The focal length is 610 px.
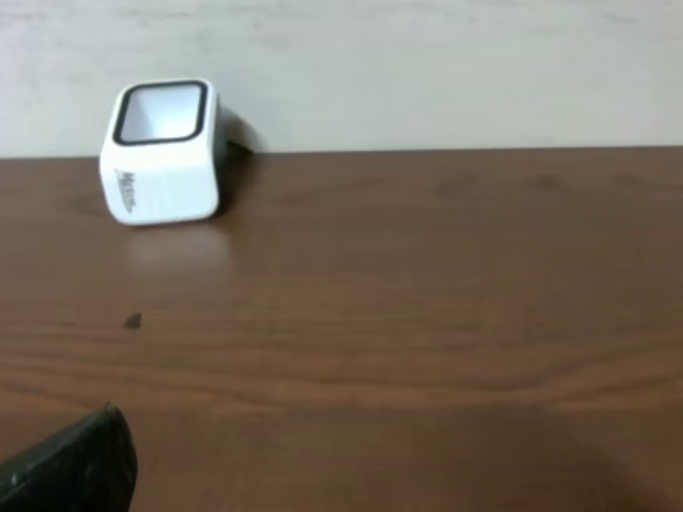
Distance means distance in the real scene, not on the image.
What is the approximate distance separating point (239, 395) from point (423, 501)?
0.399 ft

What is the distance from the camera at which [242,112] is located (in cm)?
61.6

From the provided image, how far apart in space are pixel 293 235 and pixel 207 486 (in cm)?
22.7

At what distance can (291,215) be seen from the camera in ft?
1.693

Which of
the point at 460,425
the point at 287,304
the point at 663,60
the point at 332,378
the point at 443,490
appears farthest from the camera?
the point at 663,60

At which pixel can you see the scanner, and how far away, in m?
(170, 151), 0.496 m

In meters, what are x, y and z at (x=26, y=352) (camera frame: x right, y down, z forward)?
(-0.189, 0.059, 0.399)

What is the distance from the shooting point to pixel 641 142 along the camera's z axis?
22.30 inches

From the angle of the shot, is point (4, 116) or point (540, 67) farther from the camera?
point (4, 116)

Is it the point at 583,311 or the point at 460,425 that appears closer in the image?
the point at 460,425

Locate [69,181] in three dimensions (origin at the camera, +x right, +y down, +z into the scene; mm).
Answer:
(-258, -72, 618)

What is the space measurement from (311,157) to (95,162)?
22.1 cm

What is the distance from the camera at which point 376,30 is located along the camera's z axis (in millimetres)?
552

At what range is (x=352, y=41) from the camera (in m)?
0.561

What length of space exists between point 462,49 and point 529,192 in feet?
0.500

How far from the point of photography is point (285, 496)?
285 millimetres

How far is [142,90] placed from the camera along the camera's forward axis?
549 mm

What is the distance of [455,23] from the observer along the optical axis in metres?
0.537
